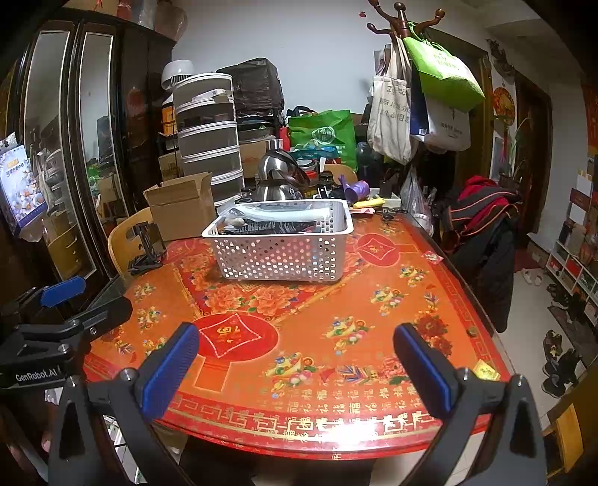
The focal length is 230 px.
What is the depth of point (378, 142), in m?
0.899
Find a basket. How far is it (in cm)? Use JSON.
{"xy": [314, 257], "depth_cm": 43.5}
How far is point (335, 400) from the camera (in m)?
0.261
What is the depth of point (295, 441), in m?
0.215
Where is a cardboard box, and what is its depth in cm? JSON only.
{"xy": [181, 206], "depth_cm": 67.2}
